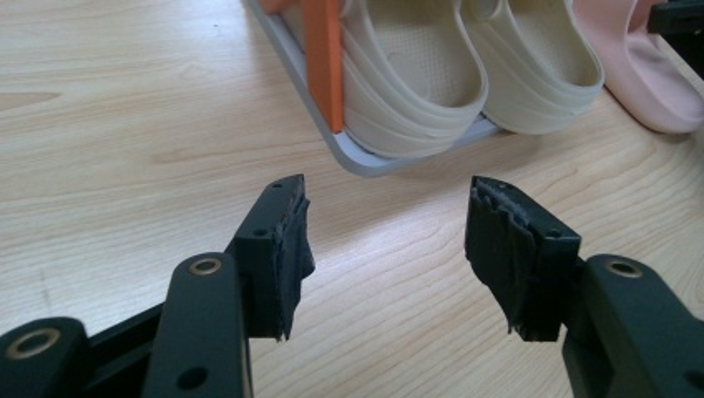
Give the depth of point x=512, y=165 relative to the camera. Tell me briefly.
Answer: The z-distance from the camera to point x=512, y=165 is 284 millimetres.
Work out how far point x=39, y=305 is from the camera's viewpoint. Tell me briefly.
Answer: Point x=39, y=305 lies at roughly 152 millimetres from the camera.
What distance is point x=479, y=85 from the camera at? Tell me briefly.
Answer: From the viewpoint of this photo, point x=479, y=85 is 214 millimetres away.
If I'm looking through this camera, how far away is point x=5, y=276? Tell me briefly.
Answer: From where the picture was taken, point x=5, y=276 is about 153 millimetres away.
How far away does point x=645, y=169 sit from the point where this was shot? Tell me briefly.
Answer: In this image, the depth of point x=645, y=169 is roughly 337 millimetres.
Out of point x=505, y=53 and point x=344, y=309, which one is the farther away? Tell me briefly.
Answer: In this photo, of point x=505, y=53 and point x=344, y=309, the more distant one is point x=505, y=53.
What is the true 3D distance from point x=505, y=53 to point x=39, y=305? Tell me briefly.
Answer: Going straight from point x=505, y=53 to point x=39, y=305 covers 296 millimetres.
